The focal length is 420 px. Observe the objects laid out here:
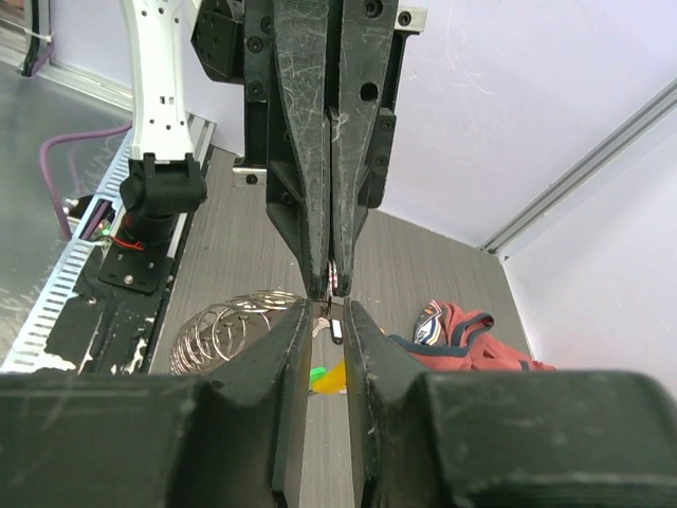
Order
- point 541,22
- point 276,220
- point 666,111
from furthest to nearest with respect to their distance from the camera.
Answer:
point 666,111
point 541,22
point 276,220

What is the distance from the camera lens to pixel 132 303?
1.716 feet

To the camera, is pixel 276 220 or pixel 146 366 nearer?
pixel 276 220

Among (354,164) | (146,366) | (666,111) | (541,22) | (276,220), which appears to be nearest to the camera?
(354,164)

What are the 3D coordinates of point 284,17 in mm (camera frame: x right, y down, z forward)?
(-19, -92, 158)

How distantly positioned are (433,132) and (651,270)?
1.504ft

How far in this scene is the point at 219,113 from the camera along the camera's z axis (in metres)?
0.796

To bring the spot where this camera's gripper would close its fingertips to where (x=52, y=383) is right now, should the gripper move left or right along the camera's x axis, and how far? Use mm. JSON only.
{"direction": "left", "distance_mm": 22}

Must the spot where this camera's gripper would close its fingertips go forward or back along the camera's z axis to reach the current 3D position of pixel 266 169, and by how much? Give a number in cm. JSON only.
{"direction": "forward", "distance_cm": 6.3}

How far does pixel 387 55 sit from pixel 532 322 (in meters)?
0.873

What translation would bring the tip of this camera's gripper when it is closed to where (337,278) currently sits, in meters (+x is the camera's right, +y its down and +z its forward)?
(0.004, -0.011, 0.001)

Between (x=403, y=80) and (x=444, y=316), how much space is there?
1.417 ft

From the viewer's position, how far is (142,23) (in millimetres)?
427

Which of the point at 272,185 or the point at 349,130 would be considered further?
the point at 272,185

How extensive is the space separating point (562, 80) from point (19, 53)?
0.938 metres

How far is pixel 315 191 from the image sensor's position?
155 mm

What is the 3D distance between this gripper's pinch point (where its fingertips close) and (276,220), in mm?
66

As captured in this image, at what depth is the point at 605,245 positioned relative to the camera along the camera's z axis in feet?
2.618

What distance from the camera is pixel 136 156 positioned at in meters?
0.464

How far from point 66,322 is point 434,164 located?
2.361ft

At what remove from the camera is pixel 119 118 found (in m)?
0.706

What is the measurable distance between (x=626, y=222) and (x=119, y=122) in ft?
3.061

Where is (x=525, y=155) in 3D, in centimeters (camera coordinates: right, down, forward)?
(40.3, -21.7, 86.5)

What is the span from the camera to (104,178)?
2.019 ft

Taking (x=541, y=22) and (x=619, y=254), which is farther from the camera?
(x=619, y=254)

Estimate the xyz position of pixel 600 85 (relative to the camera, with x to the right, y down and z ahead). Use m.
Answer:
(0.491, -0.318, 0.753)

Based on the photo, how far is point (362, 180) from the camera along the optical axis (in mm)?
166
